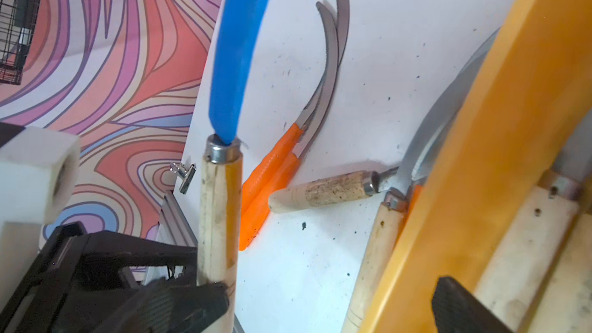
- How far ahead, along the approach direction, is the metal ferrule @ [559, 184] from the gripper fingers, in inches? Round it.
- The metal ferrule @ [559, 184]: 2 inches.
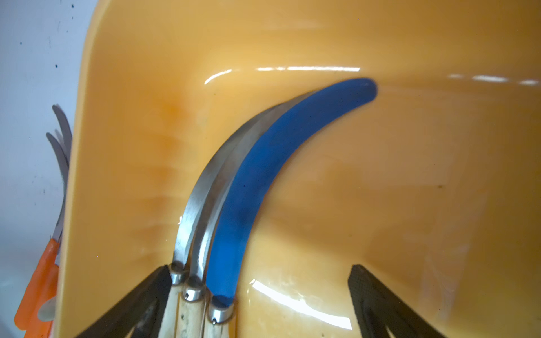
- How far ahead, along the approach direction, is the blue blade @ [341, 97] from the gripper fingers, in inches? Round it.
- The blue blade @ [341, 97]: 2 inches.
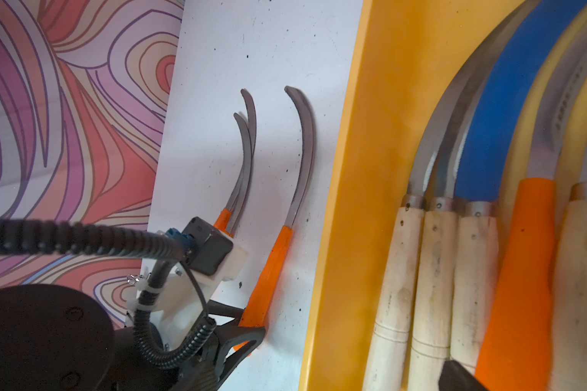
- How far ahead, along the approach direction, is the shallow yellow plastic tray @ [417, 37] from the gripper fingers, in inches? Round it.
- The shallow yellow plastic tray @ [417, 37]: 7 inches.
